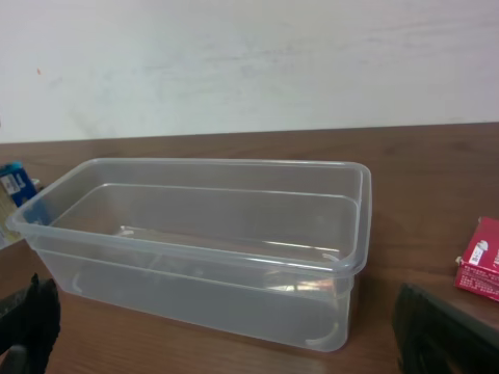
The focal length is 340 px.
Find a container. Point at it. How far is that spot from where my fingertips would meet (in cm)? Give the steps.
Where the fingertips would meet: pixel (224, 309), depth ~ 9.5 cm
Container: pixel (245, 275), depth ~ 22.6 cm
Ahead = object depth - fingertip depth = 22.6 - 9.5 = 13.1 cm
Right of the fingertips ~ 1.4 cm
Down from the fingertips ~ 2.6 cm
Total distance = sqrt(ahead**2 + right**2 + down**2) = sqrt(13.1**2 + 1.4**2 + 2.6**2) = 13.4 cm
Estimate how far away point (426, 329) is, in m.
0.080
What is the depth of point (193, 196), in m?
0.369
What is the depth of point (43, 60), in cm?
71.5
